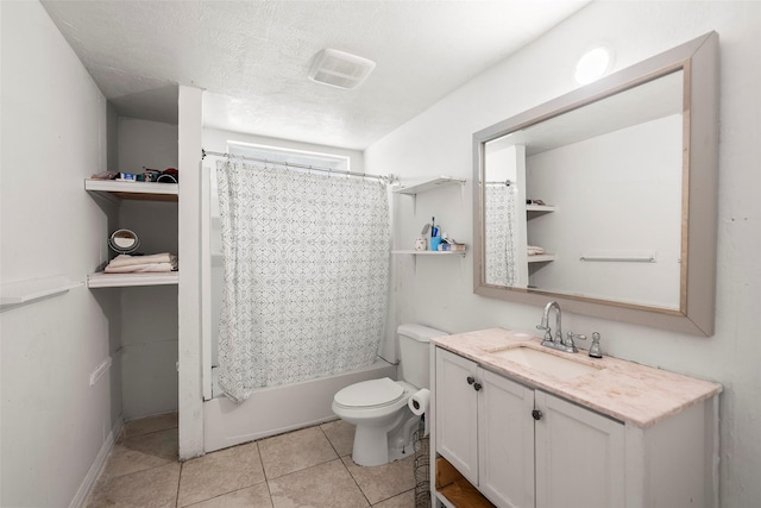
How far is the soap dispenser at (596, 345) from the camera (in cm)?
139.0
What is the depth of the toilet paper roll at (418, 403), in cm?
194.0
